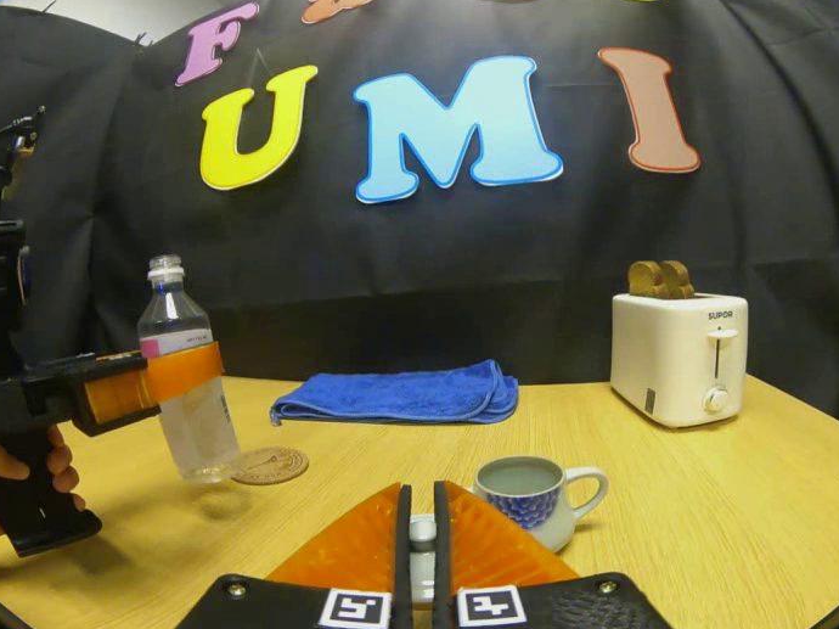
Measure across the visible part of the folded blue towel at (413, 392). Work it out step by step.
Actual size ≈ 34.4 cm
Edge pixels: (289, 393), (518, 392)
Apparent size = √((518 - 289)² + (393 - 392)²) = 229 px
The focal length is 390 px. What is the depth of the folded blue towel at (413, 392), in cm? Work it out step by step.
Depth = focal length × actual size / apparent size = 390 × 34.4 / 229 = 58.6 cm
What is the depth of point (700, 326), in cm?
33.4
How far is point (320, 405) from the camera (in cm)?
53.1
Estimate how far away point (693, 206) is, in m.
0.527
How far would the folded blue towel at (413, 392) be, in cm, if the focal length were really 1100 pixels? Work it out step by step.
Depth = focal length × actual size / apparent size = 1100 × 34.4 / 229 = 165.2 cm
